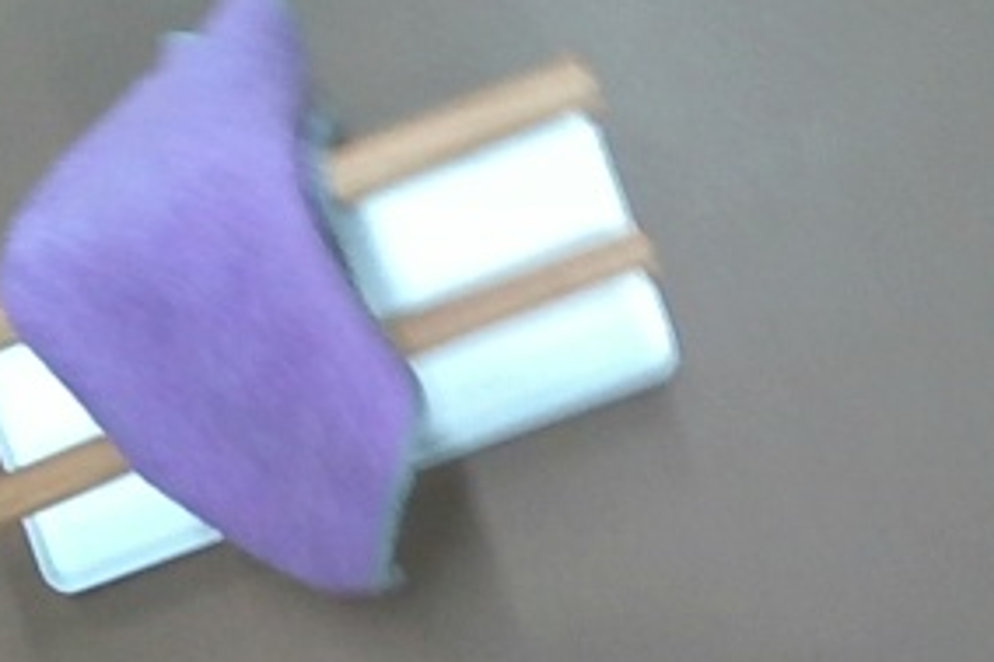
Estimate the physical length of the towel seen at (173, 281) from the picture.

0.140 metres

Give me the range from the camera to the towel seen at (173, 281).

0.345 metres

